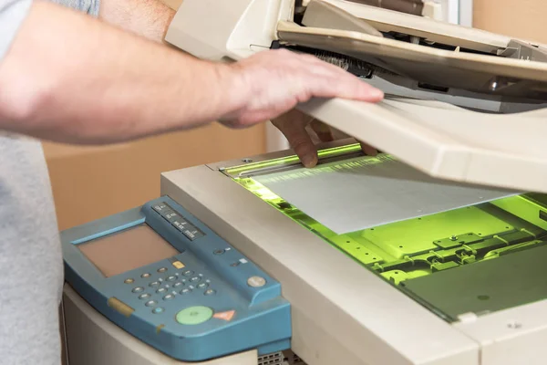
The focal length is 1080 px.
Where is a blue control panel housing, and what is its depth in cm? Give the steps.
Position in the image: (181, 289)
Opposite edges: (61, 240), (289, 331)
Size in the image = √((289 − 61)² + (331 − 240)²) = 245 px
Physical size ≈ 30.0 cm
Distance = focal length × physical size ÷ size in the image = 1080 × 30.0 ÷ 245 = 132.2 cm
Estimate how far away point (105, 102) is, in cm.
104.6
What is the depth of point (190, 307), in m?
1.30
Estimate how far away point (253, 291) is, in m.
1.29
